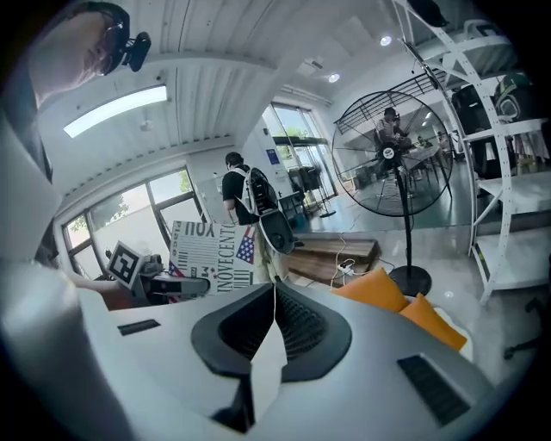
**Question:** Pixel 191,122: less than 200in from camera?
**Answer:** yep

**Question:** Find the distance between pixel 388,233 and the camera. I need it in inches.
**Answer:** About 47.4in from the camera.

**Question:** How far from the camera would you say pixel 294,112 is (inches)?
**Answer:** Roughly 187.1in from the viewpoint.

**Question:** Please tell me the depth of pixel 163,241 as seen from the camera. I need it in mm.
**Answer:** It's 2266mm away.

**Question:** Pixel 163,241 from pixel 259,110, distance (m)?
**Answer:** approx 3.247m

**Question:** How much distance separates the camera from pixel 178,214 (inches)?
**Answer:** Around 99.9in.

